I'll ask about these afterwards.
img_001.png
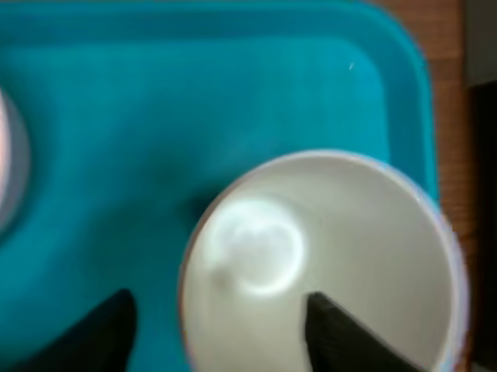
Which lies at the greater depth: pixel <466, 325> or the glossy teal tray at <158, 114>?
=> pixel <466, 325>
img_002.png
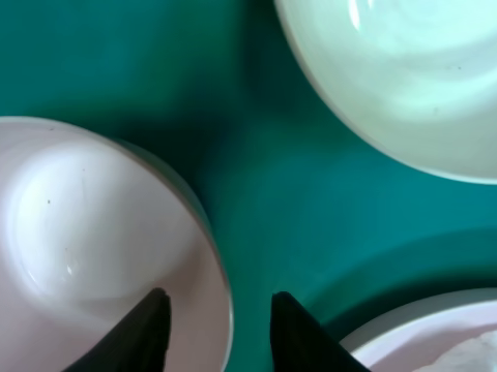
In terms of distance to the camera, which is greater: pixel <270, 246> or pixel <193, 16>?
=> pixel <270, 246>
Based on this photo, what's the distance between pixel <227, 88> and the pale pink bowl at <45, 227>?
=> ~4 in
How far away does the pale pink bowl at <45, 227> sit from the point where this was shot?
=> ~5 in
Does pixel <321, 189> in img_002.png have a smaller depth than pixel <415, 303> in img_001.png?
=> no
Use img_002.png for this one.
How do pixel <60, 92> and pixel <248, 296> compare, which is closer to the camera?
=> pixel <60, 92>
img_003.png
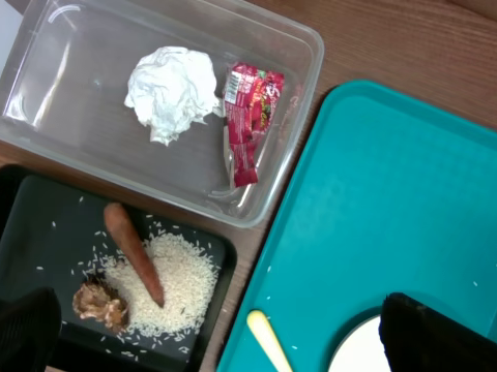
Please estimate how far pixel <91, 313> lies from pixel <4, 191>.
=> ~6 in
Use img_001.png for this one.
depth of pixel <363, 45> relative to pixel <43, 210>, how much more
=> ~1 in
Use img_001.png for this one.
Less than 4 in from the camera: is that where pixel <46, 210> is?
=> no
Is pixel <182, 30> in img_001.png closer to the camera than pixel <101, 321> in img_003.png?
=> yes
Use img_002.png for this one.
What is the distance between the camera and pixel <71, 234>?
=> ~6 in
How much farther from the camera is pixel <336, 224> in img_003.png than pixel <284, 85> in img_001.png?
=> 9 in
